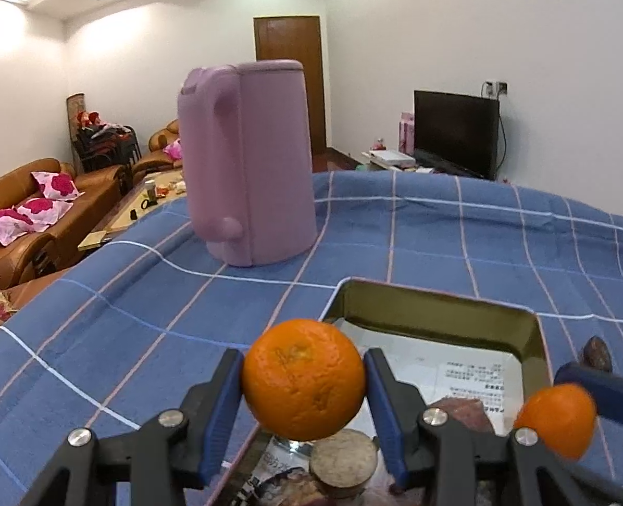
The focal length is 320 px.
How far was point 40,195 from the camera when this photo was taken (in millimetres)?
1950

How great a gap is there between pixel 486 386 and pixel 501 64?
1805 mm

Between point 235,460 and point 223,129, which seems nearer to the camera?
point 235,460

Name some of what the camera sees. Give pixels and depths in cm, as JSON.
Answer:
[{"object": "tablecloth", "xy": [129, 315], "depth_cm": 25.5}, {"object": "part-filled tin", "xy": [437, 308], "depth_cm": 21.5}]

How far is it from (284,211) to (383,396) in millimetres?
270

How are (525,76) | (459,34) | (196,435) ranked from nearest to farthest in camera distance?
(196,435)
(525,76)
(459,34)

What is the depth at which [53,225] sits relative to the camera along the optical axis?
1.67 meters

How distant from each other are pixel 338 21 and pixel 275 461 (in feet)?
13.89

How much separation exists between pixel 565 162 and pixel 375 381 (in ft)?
5.12

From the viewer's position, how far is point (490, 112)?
4.293ft

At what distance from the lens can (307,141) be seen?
342mm

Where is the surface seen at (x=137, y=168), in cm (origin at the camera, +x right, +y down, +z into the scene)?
(-178.4, -90.2, 287.4)

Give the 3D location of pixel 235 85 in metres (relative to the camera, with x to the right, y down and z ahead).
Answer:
(-0.066, -0.151, 0.250)

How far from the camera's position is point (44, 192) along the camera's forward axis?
194.8 centimetres

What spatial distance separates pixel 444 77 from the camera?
1.78 meters

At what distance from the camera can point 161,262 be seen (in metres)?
0.33

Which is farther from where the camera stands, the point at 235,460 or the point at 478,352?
the point at 478,352

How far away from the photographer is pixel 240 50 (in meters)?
3.43
